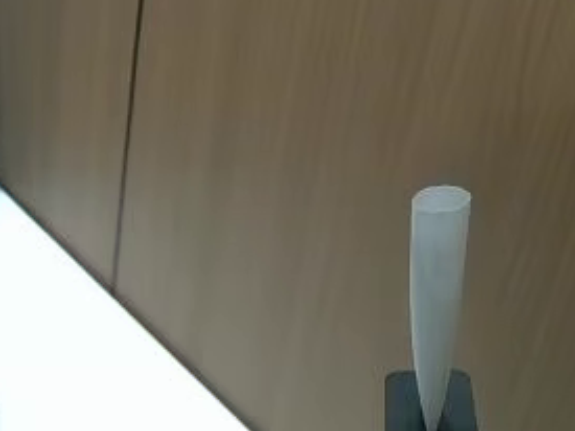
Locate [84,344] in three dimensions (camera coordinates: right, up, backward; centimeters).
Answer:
(-15.7, -10.1, -66.5)

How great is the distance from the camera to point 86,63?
0.692 m

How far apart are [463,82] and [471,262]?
0.308 feet

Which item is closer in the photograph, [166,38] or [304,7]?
[304,7]

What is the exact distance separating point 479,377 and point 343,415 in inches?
4.77

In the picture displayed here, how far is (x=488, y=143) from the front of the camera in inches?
15.83

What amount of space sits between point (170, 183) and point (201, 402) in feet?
0.544

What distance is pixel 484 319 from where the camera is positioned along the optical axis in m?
0.426

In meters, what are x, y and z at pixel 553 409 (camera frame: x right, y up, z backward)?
(0.133, -0.097, -0.403)

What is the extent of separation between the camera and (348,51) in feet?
1.523

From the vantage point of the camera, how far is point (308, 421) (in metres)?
0.557

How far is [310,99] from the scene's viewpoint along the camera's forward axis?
495 millimetres

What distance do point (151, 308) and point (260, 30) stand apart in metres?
0.272

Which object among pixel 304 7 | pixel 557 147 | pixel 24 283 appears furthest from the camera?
pixel 24 283

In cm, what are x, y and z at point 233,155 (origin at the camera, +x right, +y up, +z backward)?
(-3.6, 4.1, -56.5)

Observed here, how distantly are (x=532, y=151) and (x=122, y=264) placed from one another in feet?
1.377

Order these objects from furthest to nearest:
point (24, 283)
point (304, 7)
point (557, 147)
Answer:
point (24, 283), point (304, 7), point (557, 147)

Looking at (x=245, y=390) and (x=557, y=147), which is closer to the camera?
(x=557, y=147)

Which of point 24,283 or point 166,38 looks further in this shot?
point 24,283

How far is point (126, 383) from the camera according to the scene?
630 mm

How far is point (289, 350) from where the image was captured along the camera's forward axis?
55.9 cm

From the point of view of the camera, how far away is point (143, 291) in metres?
0.692

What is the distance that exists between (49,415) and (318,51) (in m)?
0.317
